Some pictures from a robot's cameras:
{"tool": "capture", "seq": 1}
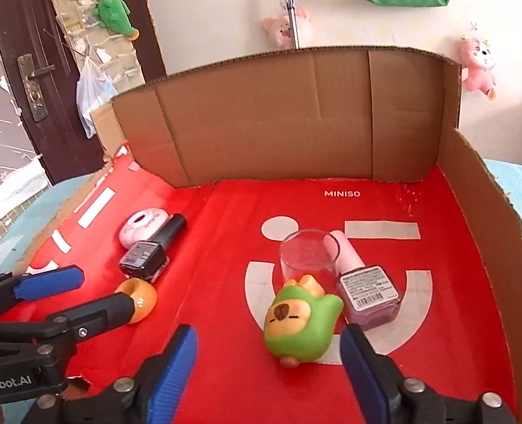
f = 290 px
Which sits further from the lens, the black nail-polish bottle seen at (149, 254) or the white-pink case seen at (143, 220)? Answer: The white-pink case.
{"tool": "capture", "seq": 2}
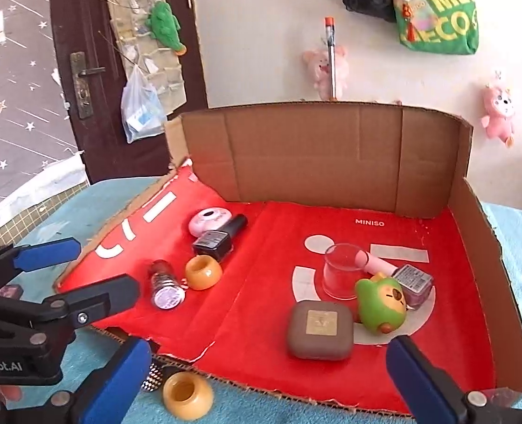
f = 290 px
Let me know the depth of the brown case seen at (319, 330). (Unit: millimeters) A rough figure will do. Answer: Approx. 188 millimeters.
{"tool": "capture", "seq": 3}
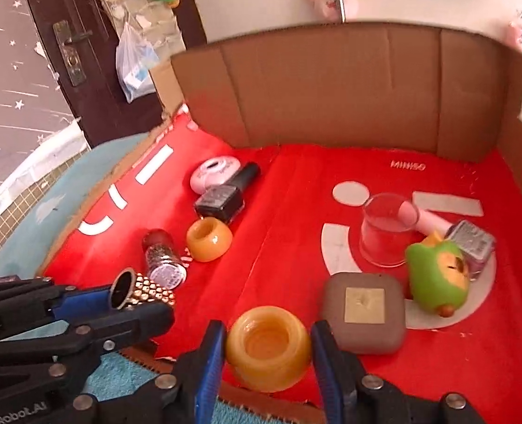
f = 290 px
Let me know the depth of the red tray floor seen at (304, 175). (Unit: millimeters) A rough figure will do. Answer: Approx. 272 millimeters.
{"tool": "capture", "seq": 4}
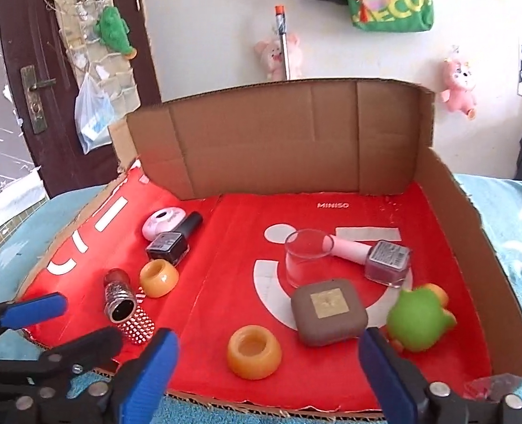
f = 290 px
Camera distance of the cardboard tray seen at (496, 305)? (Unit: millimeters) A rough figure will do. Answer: Approx. 115 millimeters.
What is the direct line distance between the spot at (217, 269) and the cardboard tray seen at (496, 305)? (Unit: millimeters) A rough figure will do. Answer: Approx. 222 millimeters.
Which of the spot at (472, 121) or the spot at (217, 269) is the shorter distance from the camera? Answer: The spot at (217, 269).
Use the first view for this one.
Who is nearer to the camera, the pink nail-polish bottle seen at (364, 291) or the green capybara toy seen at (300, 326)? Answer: The green capybara toy.
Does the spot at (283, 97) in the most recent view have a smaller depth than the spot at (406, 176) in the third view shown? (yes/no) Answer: No.
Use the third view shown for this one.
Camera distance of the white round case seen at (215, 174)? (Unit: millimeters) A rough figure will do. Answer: Approx. 270 millimeters.
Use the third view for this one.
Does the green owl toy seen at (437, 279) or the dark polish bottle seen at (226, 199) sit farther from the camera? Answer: The dark polish bottle.
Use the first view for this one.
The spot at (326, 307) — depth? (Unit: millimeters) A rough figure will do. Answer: Approx. 139 millimeters.
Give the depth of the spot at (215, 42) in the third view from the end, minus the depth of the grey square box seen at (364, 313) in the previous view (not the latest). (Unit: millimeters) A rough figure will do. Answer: 1154 millimeters.
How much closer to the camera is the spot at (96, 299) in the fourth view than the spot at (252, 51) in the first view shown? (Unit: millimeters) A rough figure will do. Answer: 904 millimeters.
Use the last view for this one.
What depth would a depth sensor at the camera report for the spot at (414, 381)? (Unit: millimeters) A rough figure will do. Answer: Approx. 66 millimeters.
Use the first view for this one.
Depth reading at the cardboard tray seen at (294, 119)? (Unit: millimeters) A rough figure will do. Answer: Approx. 267 millimeters.
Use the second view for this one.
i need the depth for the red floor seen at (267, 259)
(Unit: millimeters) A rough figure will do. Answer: Approx. 290 millimeters.
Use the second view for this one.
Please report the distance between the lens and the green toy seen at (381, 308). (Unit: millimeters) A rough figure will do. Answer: Approx. 182 millimeters.
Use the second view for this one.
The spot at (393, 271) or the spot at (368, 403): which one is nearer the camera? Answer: The spot at (368, 403).
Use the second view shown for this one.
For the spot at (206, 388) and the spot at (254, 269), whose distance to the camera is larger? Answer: The spot at (254, 269).
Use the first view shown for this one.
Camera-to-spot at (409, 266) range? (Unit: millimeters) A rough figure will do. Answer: Approx. 190 millimeters.
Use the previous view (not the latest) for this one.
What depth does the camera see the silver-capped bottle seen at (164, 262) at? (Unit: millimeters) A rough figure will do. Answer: Approx. 192 millimeters.
